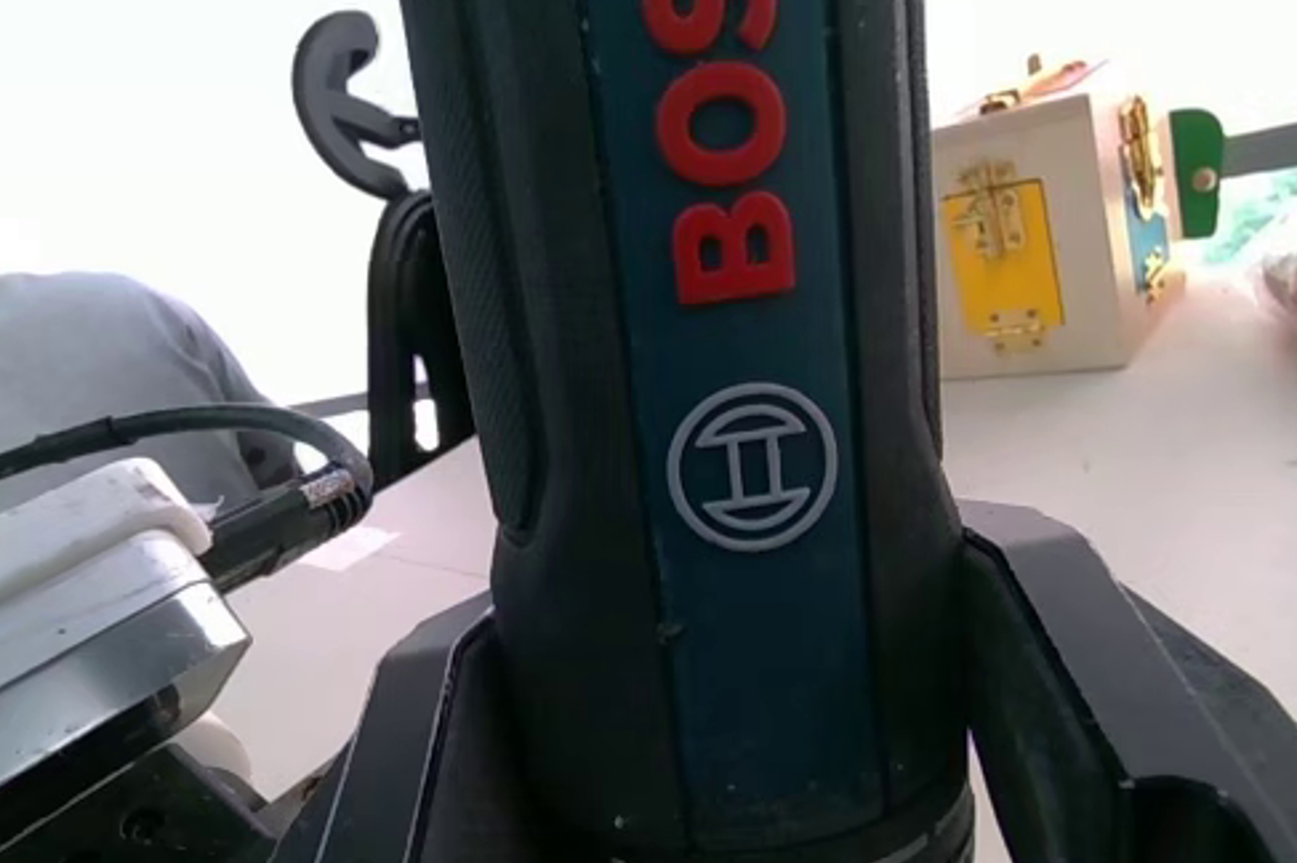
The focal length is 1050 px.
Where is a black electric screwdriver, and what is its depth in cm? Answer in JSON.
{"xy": [675, 107], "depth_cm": 6.1}
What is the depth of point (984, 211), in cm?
49.4
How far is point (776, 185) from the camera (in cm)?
6.3
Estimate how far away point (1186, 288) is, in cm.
58.1
